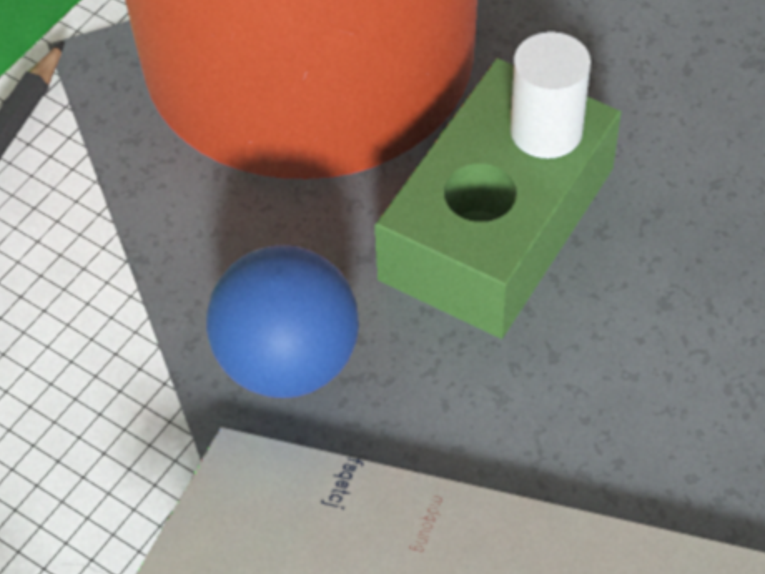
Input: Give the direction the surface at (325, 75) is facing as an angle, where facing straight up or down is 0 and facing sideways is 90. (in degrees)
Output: 89 deg.
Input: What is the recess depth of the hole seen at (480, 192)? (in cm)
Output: 2.3cm.
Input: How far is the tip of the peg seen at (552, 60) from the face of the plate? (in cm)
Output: 3.0cm.
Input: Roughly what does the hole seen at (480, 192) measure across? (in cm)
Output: 2.1cm.
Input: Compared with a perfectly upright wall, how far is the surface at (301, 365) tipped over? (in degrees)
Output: 20 deg.
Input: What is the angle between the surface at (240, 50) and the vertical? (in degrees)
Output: 1 deg.
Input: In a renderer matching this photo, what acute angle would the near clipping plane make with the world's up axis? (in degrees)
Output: 56 deg.
